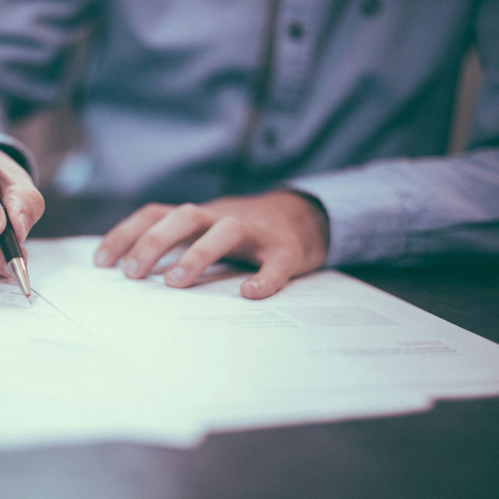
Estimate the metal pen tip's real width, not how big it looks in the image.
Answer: roughly 0.7 cm
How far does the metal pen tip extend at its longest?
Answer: Around 2.7 cm, longest side.
